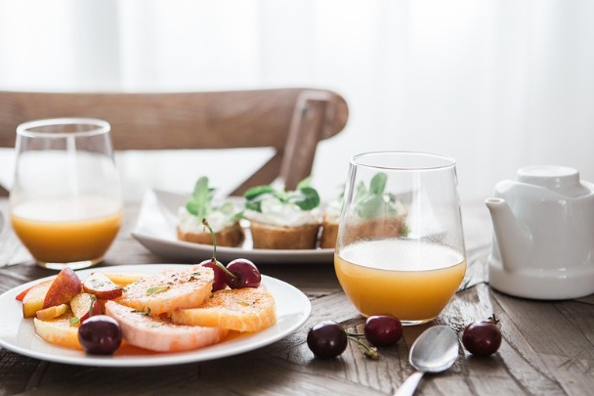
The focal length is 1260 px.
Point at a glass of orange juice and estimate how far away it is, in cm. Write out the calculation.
Position in the image: (401, 236)
Edge pixels: (401, 152), (404, 324)
Size in pixels = sqrt((404 - 401)^2 + (324 - 152)^2) = 172 px
Real size ≈ 11.3 cm
Depth = focal length * real size / size in pixels = 1260 * 11.3 / 172 = 82.8 cm
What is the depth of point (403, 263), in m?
0.829
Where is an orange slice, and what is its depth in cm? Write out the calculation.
Position in the image: (233, 311)
Edge pixels: (171, 316), (275, 307)
Size in pixels = sqrt((275 - 171)^2 + (316 - 307)^2) = 104 px
Real size ≈ 6.5 cm
Depth = focal length * real size / size in pixels = 1260 * 6.5 / 104 = 78.8 cm
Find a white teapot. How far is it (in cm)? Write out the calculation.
Position in the image: (546, 234)
Edge pixels: (543, 298), (549, 165)
Size in pixels = sqrt((549 - 543)^2 + (298 - 165)^2) = 133 px
Real size ≈ 9.6 cm
Depth = focal length * real size / size in pixels = 1260 * 9.6 / 133 = 90.9 cm
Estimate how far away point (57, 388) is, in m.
0.746
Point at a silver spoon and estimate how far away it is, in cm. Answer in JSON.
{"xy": [423, 361], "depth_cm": 77.5}
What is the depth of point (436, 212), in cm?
82.2
